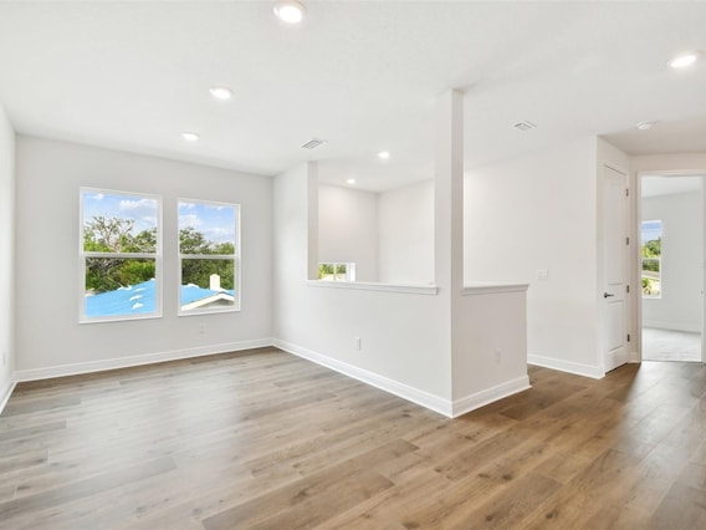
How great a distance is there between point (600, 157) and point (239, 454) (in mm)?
4549

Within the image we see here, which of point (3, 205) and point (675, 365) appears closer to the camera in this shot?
point (3, 205)

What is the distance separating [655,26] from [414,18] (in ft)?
4.74

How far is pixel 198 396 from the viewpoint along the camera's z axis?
134 inches

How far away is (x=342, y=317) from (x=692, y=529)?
311 cm

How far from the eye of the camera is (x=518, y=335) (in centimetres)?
356

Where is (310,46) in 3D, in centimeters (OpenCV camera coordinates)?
(-28, -142, 234)

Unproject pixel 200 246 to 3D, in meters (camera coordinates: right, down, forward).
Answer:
(-2.16, -0.25, 5.07)

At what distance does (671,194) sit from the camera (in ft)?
23.8

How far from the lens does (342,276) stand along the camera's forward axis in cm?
684

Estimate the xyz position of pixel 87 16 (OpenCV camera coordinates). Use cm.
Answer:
(-153, -142, 205)

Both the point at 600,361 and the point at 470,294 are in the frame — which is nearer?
the point at 470,294

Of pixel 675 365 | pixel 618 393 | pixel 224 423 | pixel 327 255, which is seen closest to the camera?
pixel 224 423

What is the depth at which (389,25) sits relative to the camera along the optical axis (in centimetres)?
215

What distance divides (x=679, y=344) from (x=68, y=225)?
28.9 ft

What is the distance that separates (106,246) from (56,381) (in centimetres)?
157

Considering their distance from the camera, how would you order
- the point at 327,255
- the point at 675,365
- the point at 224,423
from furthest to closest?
the point at 327,255
the point at 675,365
the point at 224,423

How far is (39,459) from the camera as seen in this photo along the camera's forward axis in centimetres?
229

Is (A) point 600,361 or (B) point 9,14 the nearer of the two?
(B) point 9,14

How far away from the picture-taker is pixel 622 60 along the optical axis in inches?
98.3

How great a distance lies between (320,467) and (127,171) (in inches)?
166

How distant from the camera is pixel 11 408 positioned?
307cm

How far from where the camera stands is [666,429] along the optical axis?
8.84ft
